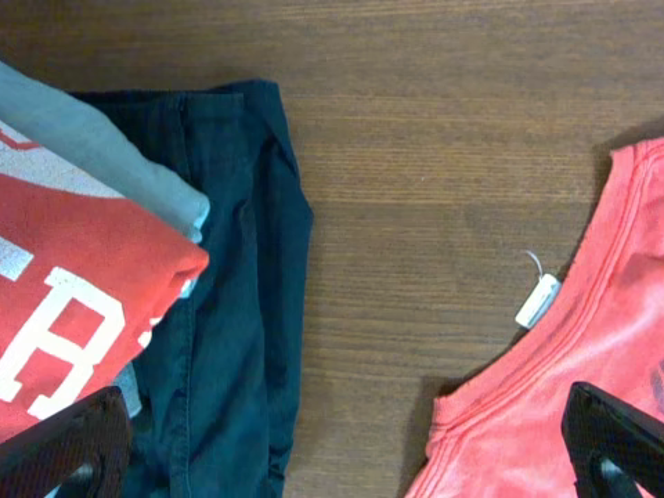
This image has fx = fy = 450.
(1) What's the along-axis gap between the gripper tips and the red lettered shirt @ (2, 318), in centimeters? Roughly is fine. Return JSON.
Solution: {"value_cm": 6}
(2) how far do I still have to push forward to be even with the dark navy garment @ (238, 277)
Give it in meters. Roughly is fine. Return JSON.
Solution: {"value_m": 0.13}
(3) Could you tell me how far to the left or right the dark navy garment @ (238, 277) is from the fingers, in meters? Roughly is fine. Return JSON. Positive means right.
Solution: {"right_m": -0.06}
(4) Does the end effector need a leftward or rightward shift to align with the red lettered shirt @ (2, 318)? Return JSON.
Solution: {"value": "left"}
